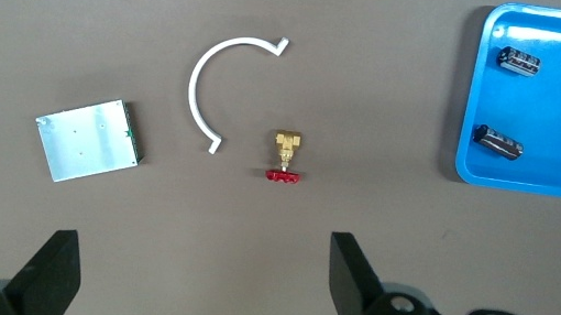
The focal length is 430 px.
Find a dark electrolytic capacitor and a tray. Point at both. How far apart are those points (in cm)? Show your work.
Dark electrolytic capacitor: at (487, 138), depth ≈ 60.6 cm
Tray: at (534, 110), depth ≈ 62.7 cm
Gap in the image plane ≈ 9.0 cm
Depth gap = 62.7 − 60.6 = 2.1 cm
Distance = √(gap in the image plane² + depth gap²) = √(9.0² + 2.1²) = 9.2 cm
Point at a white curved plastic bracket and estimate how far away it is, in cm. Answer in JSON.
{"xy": [263, 44], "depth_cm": 61.0}
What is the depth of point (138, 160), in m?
0.622
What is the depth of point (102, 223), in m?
0.668
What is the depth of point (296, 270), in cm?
67.2
